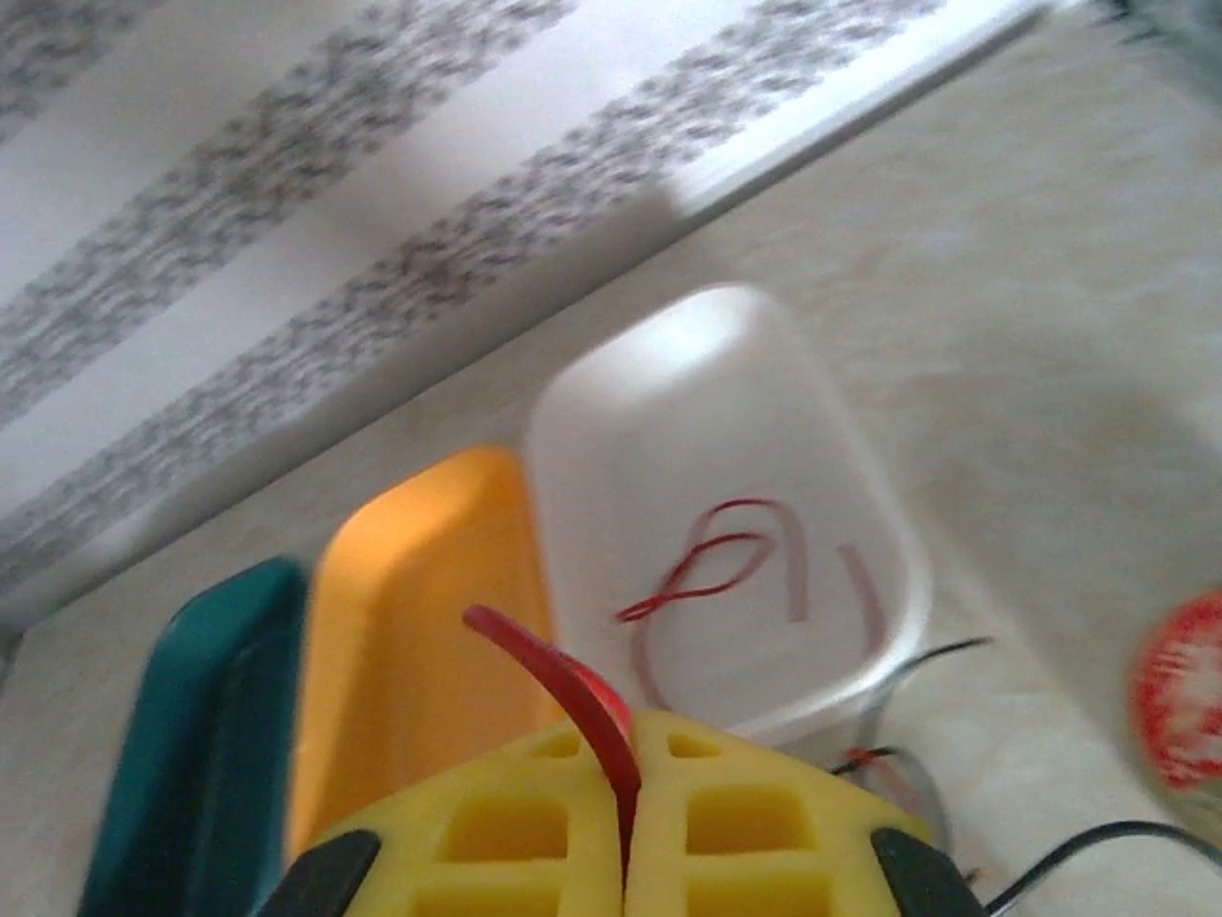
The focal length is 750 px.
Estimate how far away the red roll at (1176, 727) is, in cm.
24.5
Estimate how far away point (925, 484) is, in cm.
37.2
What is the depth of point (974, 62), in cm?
51.1
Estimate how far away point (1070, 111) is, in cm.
43.9
